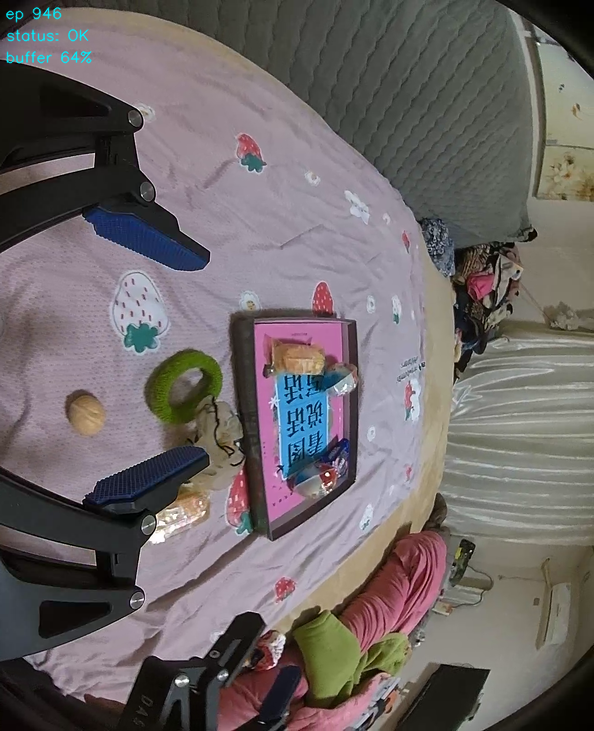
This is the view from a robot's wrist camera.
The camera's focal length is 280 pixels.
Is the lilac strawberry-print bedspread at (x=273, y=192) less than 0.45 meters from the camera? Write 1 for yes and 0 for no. 1
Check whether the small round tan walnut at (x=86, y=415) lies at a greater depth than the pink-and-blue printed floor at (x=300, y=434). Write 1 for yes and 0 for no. 0
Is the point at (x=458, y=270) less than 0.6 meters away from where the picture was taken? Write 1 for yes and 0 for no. 0
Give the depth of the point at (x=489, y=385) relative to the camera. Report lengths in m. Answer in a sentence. I'd say 1.951 meters.
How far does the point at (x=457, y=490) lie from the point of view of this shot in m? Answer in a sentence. That's 2.276 meters.
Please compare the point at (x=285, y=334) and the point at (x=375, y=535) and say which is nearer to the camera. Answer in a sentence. The point at (x=285, y=334) is nearer the lens.
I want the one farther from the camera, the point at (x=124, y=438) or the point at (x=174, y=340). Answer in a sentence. I'd go with the point at (x=174, y=340).
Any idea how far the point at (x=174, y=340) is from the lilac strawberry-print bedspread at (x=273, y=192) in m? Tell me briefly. Somewhere around 0.248 meters.
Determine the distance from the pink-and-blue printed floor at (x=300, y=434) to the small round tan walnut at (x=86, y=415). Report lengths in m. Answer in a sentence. My estimate is 0.305 meters.
